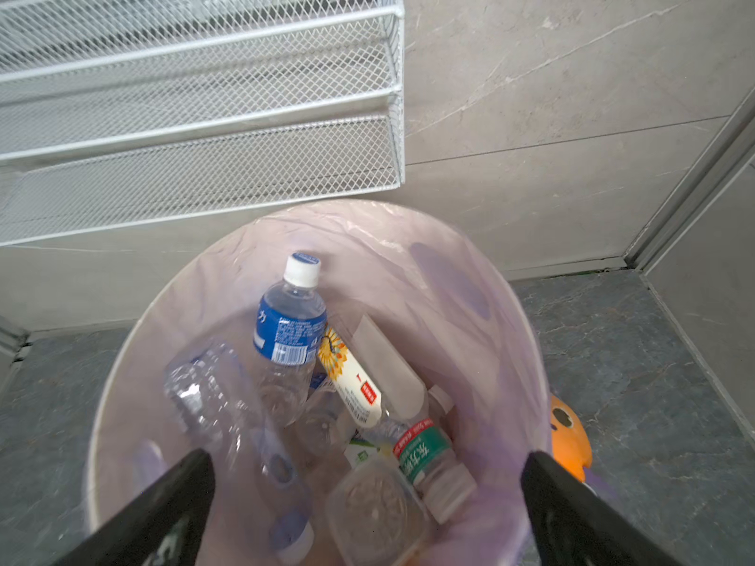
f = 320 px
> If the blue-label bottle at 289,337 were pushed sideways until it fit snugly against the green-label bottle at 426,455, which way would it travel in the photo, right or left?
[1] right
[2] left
1
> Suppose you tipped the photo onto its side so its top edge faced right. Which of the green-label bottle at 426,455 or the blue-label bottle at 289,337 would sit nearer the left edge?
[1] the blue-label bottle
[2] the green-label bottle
2
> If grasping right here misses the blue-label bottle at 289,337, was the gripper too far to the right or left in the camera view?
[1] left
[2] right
2
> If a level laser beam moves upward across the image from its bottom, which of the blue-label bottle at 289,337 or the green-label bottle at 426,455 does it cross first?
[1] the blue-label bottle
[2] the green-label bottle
2
